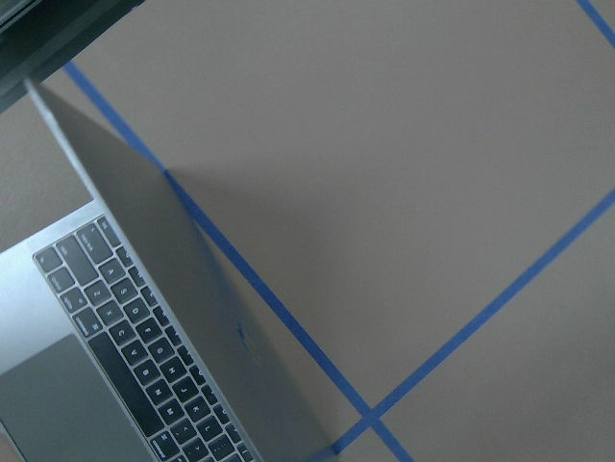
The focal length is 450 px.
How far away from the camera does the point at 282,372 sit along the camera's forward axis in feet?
1.261

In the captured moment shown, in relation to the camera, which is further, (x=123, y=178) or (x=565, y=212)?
(x=565, y=212)

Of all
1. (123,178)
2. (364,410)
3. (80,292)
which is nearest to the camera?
(123,178)

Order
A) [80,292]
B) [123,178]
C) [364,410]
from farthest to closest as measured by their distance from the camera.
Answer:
[364,410] > [80,292] > [123,178]

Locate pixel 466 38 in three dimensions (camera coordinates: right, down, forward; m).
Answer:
(0.147, -0.179, 0.410)

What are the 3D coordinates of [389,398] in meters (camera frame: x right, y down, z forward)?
(0.073, 0.148, 0.396)

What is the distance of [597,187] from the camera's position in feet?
1.372

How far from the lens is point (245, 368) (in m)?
0.244

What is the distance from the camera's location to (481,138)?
0.410 meters

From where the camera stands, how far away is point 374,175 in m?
0.400

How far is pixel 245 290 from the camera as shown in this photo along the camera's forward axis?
38.8 cm

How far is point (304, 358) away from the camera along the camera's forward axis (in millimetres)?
391

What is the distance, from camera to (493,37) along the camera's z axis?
0.413 meters

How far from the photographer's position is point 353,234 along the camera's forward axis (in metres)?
0.398

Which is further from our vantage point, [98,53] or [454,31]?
[454,31]

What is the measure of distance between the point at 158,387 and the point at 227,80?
268 mm

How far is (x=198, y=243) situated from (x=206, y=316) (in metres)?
0.130

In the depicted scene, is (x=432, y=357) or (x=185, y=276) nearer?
(x=185, y=276)

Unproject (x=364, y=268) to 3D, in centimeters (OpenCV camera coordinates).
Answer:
(5.1, 3.1, 39.8)

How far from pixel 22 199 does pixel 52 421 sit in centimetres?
18.5

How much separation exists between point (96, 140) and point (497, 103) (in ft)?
1.142

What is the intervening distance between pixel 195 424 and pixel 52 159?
254 millimetres

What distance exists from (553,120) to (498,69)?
0.070 m
